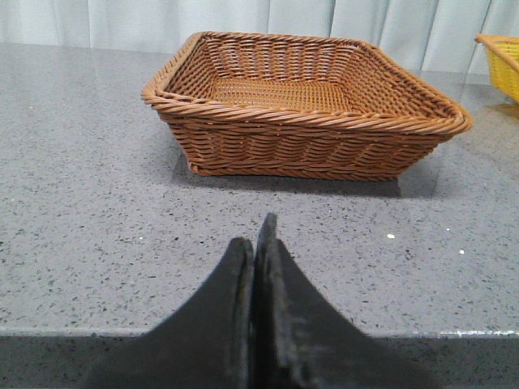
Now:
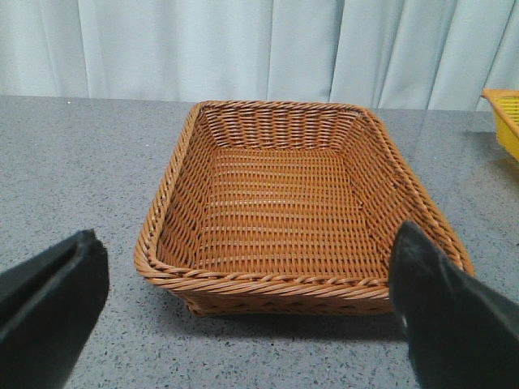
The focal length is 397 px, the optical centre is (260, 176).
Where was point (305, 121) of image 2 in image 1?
[304, 55]
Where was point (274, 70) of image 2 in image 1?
[273, 24]
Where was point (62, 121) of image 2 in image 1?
[64, 60]
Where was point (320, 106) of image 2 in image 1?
[319, 39]
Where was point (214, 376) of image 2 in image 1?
[218, 210]
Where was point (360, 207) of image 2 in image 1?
hidden
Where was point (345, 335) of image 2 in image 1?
[346, 192]
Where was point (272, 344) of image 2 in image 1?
[274, 194]
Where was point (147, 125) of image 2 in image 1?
[148, 66]
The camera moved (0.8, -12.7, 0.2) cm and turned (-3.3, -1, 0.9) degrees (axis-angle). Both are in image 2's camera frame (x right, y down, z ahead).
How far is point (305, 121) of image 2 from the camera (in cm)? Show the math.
Same point in image 1: (304, 55)
Lens distortion: small
Without the rotation = (304, 55) rotated by (3.3, 1, -0.9) degrees = (310, 29)
Shift in y = 29 − 121 = -92 px
Pixels from centre = 29 − 176 = -147 px
Depth = (focal length × move down − pixels from centre × move ahead) ÷ shift = (397 × (-12.7) − (-147) × 0.2) ÷ (-92) = (-5041.9 − (-29.4)) ÷ (-92) = -5012.5 ÷ (-92) = 54.5 cm
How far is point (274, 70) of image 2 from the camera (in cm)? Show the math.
Same point in image 1: (273, 24)
Lens distortion: small
Without the rotation = (273, 24) rotated by (3.3, 1, -0.9) degrees = (278, -3)
Shift in y = -3 − 70 = -73 px
Pixels from centre = -3 − 176 = -179 px
Depth = (focal length × move down − pixels from centre × move ahead) ÷ shift = (397 × (-12.7) − (-179) × 0.2) ÷ (-73) = (-5041.9 − (-35.8)) ÷ (-73) = -5006.1 ÷ (-73) = 68.6 cm
